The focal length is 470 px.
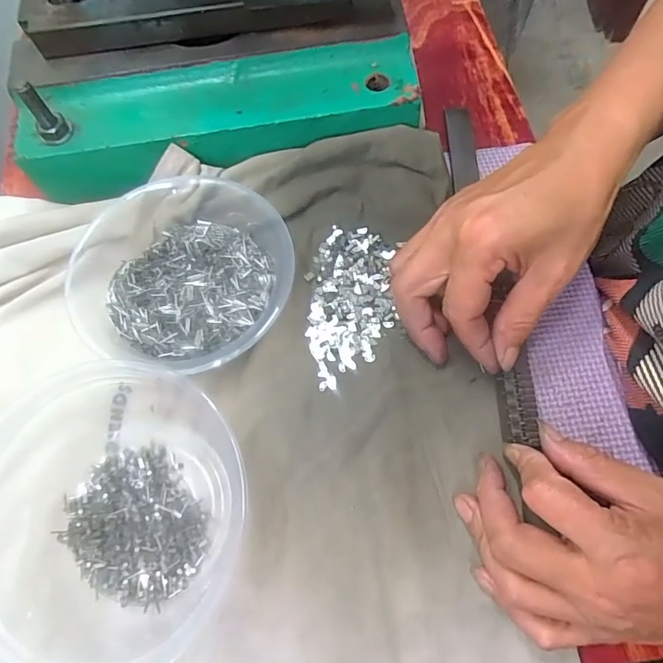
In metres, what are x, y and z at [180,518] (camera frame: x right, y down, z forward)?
(-0.080, 0.099, 0.250)

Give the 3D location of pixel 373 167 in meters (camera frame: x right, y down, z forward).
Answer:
(0.028, -0.109, 0.313)

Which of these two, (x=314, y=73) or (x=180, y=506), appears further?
(x=314, y=73)

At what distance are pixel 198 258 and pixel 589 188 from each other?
213 mm

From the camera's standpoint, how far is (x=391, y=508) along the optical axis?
0.247 m

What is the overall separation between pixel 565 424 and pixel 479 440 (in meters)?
0.050

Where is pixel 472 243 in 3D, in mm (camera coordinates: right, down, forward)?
(65, -41, 219)

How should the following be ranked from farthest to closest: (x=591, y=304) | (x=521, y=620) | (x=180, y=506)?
(x=591, y=304) → (x=180, y=506) → (x=521, y=620)

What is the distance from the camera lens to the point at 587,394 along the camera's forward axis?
268 mm

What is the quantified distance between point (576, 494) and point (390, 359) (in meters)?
0.116

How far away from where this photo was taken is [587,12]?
4.784 ft

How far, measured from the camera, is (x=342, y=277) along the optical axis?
29.3 cm

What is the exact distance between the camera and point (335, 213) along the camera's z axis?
31.1 cm

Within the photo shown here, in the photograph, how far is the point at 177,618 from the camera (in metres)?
0.234

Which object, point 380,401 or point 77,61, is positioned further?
point 77,61

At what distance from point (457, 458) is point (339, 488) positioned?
66mm

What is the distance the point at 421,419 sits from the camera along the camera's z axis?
0.865 ft

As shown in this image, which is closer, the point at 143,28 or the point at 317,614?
the point at 317,614

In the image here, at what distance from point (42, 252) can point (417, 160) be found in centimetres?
25.2

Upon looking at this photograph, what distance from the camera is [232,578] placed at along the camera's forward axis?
0.788 ft

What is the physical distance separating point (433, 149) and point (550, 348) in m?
0.149

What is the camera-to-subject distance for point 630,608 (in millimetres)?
192

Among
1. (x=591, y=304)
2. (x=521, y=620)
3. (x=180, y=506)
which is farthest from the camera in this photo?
(x=591, y=304)
